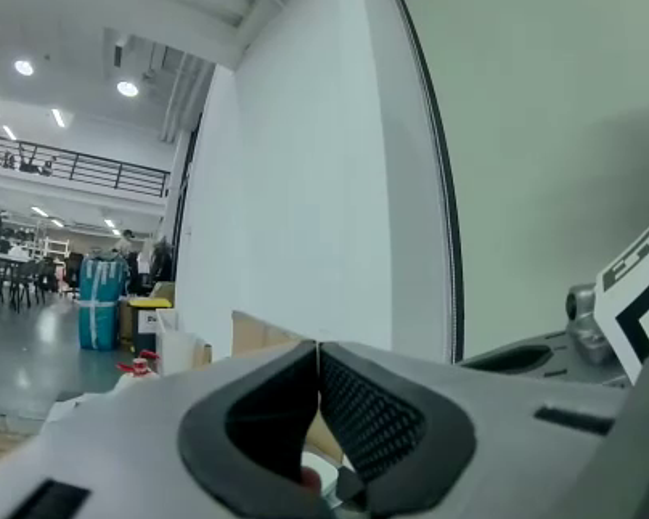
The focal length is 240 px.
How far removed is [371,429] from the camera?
0.08 meters

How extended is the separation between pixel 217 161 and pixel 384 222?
1.42 m

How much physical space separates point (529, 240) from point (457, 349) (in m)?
0.28

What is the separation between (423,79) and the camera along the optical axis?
0.56 m

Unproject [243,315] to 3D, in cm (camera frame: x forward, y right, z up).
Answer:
(82.5, -28.3, -20.2)

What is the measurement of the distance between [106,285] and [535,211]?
3.08m

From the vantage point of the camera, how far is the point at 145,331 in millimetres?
1968

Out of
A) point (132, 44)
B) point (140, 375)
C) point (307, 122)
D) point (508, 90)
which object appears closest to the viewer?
point (508, 90)

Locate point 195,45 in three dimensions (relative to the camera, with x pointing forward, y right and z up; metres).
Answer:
(1.224, -0.956, 1.541)

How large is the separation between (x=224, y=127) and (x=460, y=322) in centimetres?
171.2

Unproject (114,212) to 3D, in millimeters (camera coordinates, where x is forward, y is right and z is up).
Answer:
(4864, -5312, 1028)

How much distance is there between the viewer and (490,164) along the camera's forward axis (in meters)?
0.46

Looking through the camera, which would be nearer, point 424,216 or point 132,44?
point 424,216

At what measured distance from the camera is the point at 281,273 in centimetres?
67.1

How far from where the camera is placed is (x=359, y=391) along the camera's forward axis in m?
0.09

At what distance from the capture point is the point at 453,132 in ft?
1.70

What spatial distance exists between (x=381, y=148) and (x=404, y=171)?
6.9 centimetres

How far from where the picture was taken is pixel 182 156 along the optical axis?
573.7cm

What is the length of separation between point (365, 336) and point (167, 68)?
6.55m

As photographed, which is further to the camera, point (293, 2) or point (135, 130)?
point (135, 130)

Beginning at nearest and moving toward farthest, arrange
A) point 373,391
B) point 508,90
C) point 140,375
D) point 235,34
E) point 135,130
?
point 373,391, point 508,90, point 140,375, point 235,34, point 135,130

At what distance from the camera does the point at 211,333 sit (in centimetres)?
115.7

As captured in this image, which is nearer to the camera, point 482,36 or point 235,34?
point 482,36
